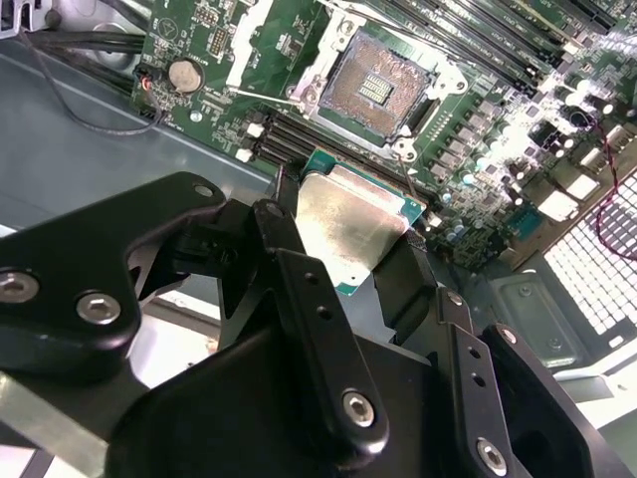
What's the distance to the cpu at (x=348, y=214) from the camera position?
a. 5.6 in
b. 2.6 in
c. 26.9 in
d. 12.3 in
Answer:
a
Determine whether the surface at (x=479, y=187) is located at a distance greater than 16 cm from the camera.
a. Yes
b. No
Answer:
a
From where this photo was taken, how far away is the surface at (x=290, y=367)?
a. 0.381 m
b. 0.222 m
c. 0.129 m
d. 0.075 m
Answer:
d
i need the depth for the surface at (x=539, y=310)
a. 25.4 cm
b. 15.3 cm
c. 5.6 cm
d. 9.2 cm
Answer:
a
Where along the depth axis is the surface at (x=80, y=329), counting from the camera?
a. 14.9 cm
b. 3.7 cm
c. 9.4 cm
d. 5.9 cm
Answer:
d
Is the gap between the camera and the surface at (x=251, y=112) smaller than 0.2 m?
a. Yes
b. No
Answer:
b
